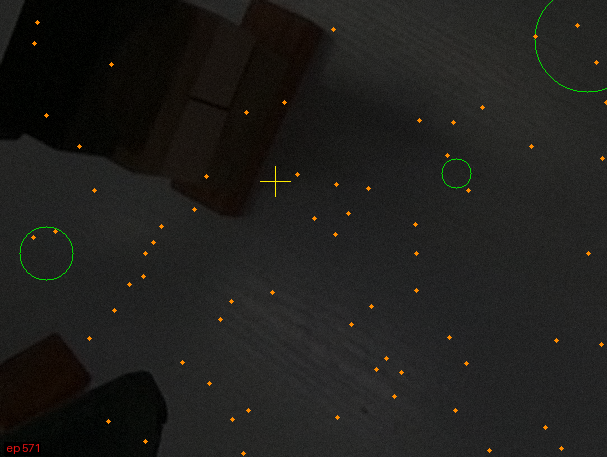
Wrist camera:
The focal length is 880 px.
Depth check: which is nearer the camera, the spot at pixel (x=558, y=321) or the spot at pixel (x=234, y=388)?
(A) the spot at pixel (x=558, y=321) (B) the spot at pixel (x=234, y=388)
A
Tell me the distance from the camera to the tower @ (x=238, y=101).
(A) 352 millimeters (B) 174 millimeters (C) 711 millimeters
A
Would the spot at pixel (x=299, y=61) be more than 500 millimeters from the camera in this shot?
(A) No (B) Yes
A
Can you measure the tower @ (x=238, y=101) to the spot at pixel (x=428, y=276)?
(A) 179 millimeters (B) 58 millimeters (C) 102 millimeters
C
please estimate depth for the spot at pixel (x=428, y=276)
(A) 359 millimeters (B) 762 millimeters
A
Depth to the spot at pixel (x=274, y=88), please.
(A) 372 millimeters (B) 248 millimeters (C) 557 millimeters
A
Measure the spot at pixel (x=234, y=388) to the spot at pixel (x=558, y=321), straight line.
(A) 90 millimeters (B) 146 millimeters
B
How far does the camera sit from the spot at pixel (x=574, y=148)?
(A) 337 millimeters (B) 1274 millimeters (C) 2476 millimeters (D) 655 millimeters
A
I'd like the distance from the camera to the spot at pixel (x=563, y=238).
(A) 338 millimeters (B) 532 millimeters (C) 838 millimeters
A
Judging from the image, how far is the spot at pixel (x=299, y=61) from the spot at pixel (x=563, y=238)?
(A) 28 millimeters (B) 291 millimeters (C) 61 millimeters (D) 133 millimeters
D
